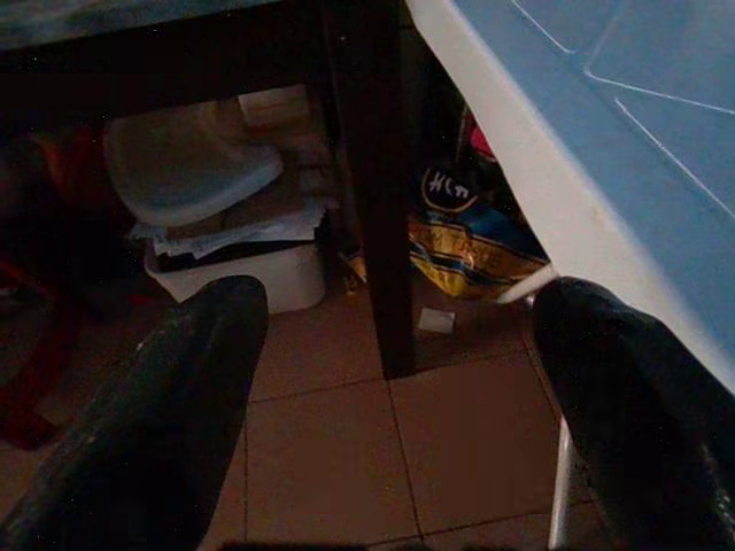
Q: Would point column 611, row 207 be more than 10 centimetres from the camera in this shot?
[1] No
[2] Yes
A: [2]
Q: Which of point column 562, row 338 and point column 396, row 441 is the camera farther from?
[1] point column 562, row 338
[2] point column 396, row 441
A: [2]
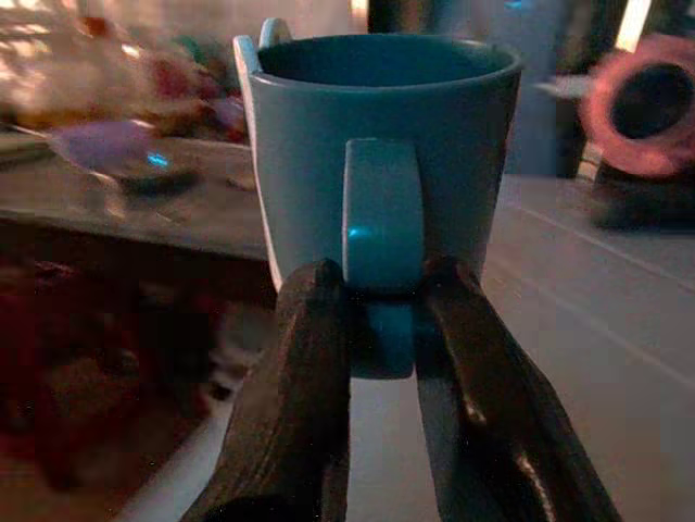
Q: Would point column 465, row 91 be more than 5 centimetres from the camera in this shot?
[1] No
[2] Yes
A: [2]
Q: Which of point column 647, row 280 and point column 299, row 262 is the camera farther from?
[1] point column 647, row 280
[2] point column 299, row 262
A: [1]
